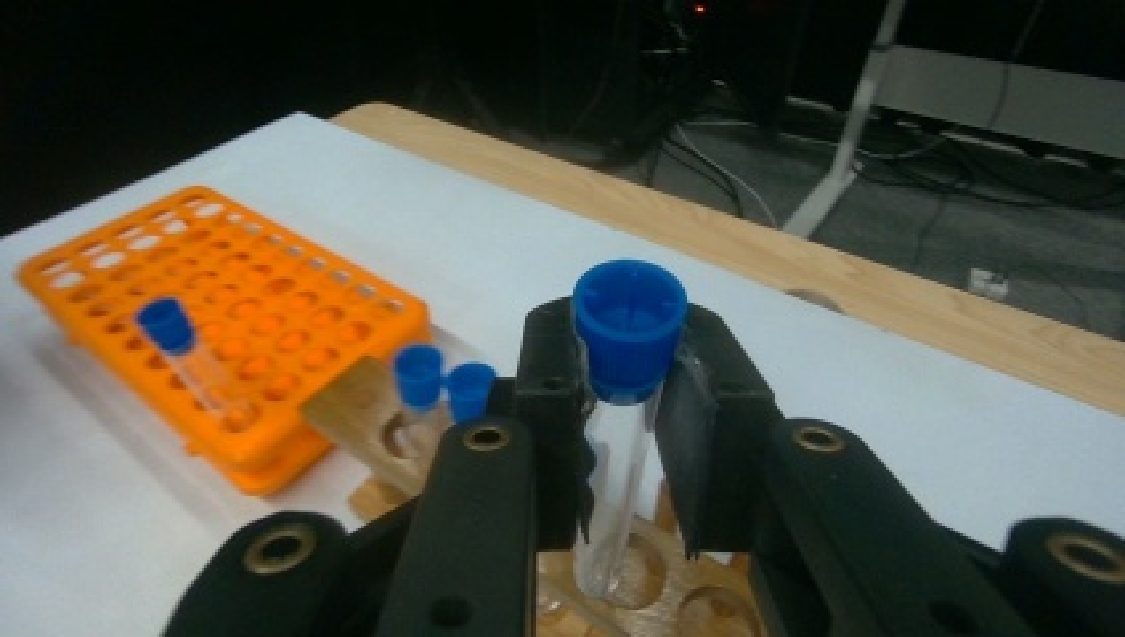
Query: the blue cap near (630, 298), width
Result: ~13 millimetres.
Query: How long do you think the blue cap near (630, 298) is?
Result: ~19 millimetres.
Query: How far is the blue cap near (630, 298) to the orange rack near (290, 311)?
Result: ~285 millimetres.
